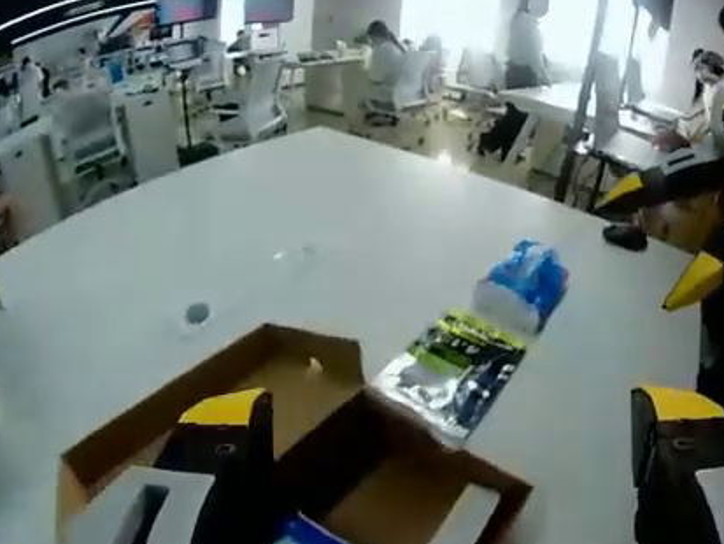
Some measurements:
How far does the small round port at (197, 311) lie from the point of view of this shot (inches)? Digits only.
19.5

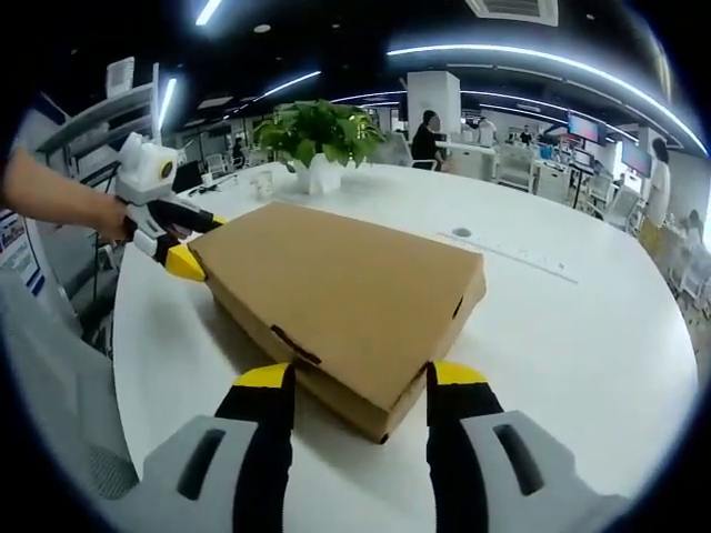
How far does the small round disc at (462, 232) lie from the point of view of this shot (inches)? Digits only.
16.7

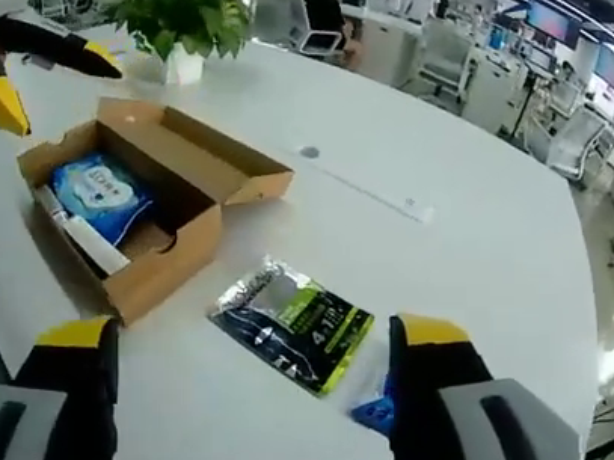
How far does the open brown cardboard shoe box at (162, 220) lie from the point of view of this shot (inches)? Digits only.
16.1

